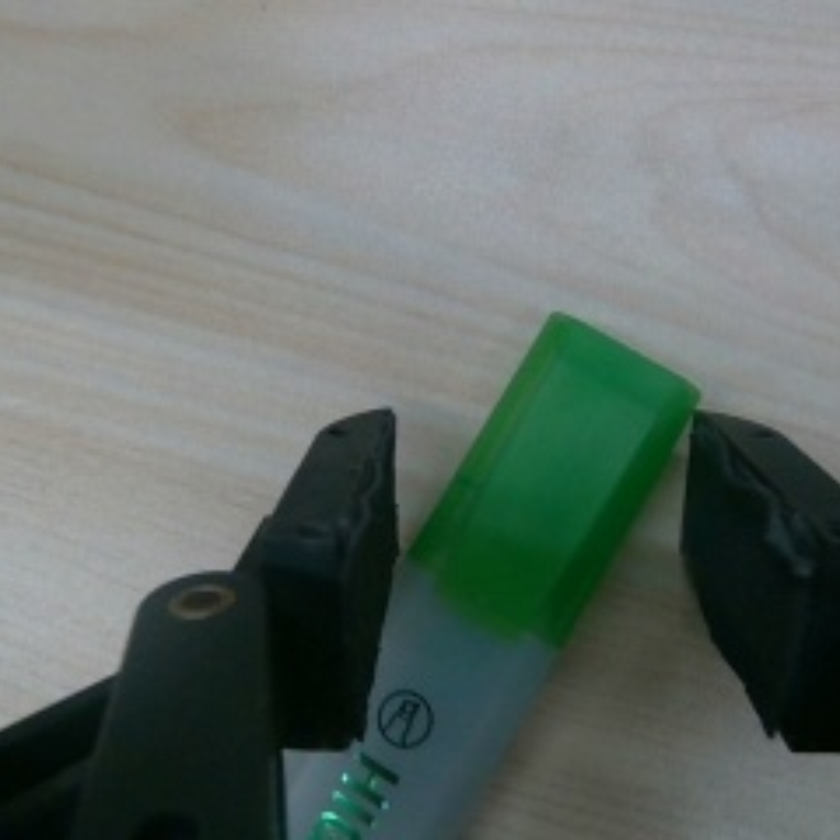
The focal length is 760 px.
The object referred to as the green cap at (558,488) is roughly 4.3 cm long.
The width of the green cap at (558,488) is 2.5 cm.
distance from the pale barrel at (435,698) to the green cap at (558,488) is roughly 3.2 cm
